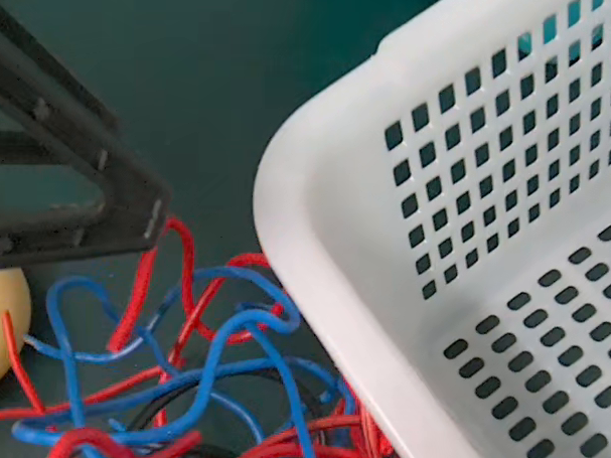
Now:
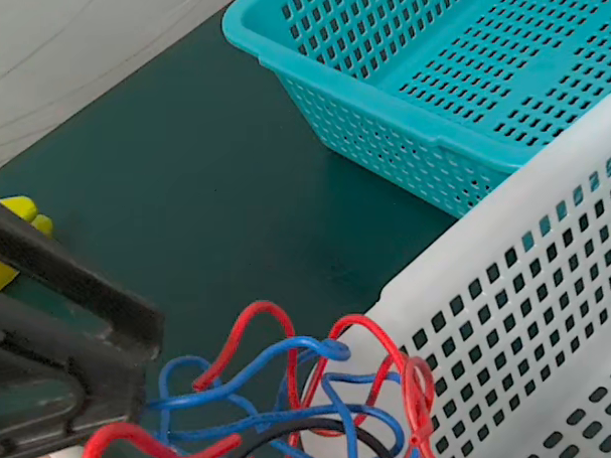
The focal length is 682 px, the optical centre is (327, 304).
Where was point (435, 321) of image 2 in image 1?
[443, 95]
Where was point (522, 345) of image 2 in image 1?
[539, 154]
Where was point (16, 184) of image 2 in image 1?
out of view
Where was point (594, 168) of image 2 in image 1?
out of view
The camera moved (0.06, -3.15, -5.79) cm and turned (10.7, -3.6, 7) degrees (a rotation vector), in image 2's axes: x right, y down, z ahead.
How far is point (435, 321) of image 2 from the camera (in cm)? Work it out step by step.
In image 1: (443, 95)
Lens distortion: small, but non-square pixels can throw off triangulation
Estimated depth ≈ 27.4 cm
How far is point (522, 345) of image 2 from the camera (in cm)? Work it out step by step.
In image 1: (539, 154)
Lens distortion: small, but non-square pixels can throw off triangulation
Estimated depth ≈ 30.3 cm
